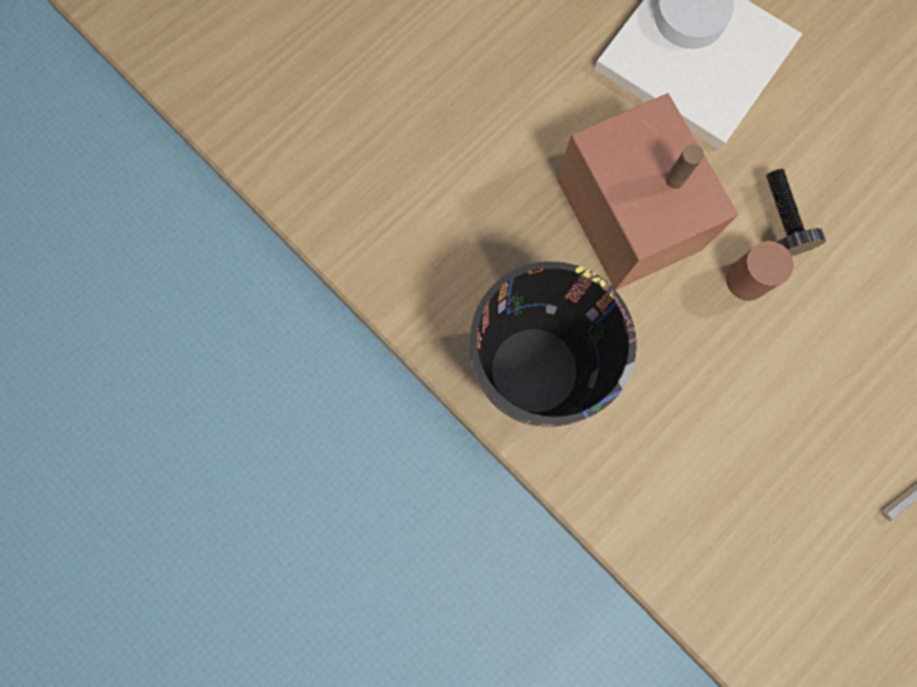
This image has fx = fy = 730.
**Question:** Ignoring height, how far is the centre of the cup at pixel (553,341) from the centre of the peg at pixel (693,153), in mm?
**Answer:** roughly 102 mm

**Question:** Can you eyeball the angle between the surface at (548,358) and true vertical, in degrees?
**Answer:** roughly 90°

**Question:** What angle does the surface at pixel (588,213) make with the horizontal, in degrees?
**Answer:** roughly 90°

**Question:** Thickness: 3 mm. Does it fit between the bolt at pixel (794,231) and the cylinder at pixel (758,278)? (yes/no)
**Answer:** yes

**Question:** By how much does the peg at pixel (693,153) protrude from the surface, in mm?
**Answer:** roughly 27 mm

